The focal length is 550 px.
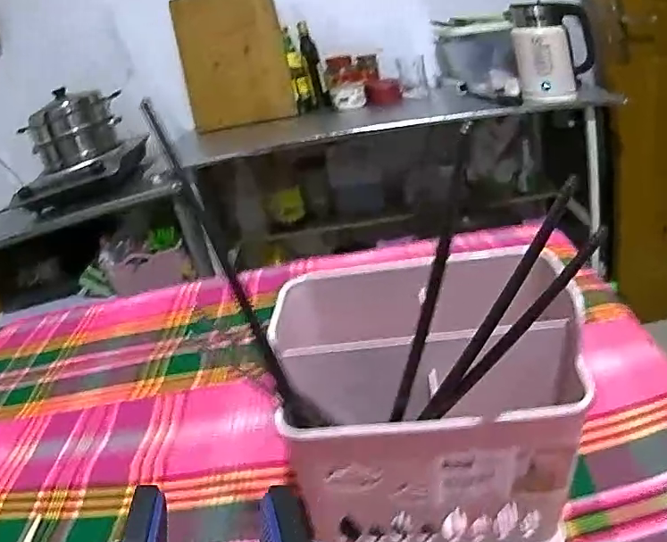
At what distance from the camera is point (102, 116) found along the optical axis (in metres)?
1.38

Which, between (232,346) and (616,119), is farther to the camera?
(616,119)

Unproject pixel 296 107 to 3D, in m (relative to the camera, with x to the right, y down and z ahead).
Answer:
(-0.091, -0.484, 1.578)

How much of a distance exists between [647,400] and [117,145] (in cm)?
142.4

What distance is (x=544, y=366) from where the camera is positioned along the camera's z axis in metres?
0.26

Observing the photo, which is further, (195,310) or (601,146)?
(601,146)

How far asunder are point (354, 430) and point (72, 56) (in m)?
1.74

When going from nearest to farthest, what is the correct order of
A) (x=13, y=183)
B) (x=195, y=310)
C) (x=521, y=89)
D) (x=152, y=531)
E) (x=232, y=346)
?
(x=152, y=531) → (x=232, y=346) → (x=195, y=310) → (x=521, y=89) → (x=13, y=183)

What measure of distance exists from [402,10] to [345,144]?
1.547 feet

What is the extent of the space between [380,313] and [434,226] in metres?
1.30

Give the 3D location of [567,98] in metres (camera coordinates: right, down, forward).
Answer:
(0.572, -0.423, 1.191)

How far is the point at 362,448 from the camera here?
235mm

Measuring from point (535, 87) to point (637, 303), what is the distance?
75.2cm

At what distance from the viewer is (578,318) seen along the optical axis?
24.0cm

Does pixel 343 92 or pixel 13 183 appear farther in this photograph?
pixel 13 183

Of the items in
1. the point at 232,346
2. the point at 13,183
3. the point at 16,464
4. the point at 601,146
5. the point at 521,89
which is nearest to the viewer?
the point at 16,464

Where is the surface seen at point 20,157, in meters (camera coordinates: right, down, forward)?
(-1.046, -0.434, 1.653)

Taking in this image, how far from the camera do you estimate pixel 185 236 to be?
1336mm

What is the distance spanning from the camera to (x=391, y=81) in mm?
1539

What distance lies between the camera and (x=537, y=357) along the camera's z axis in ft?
0.86

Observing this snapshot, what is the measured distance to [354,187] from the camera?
163.1 centimetres

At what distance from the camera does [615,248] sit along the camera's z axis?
1473 mm

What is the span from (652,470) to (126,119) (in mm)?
1717
